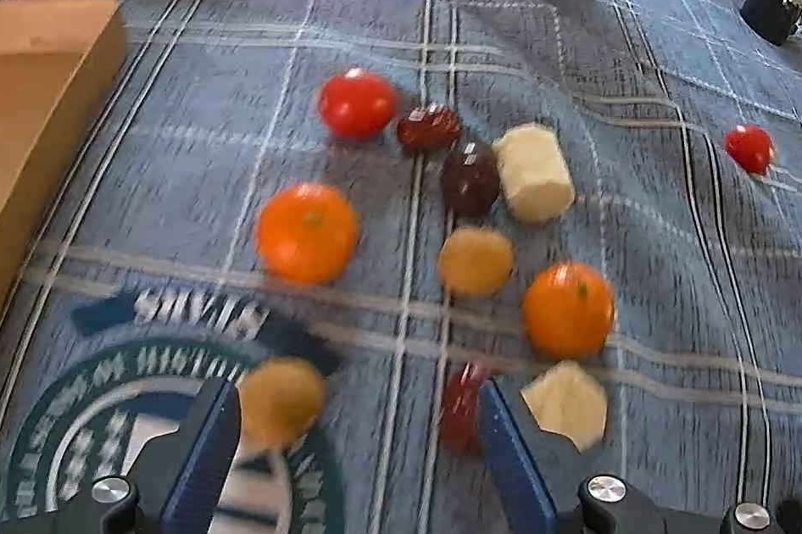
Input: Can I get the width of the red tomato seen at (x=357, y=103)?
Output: It measures about 3.4 centimetres.
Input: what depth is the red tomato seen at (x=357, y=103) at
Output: 21.9 centimetres from the camera.
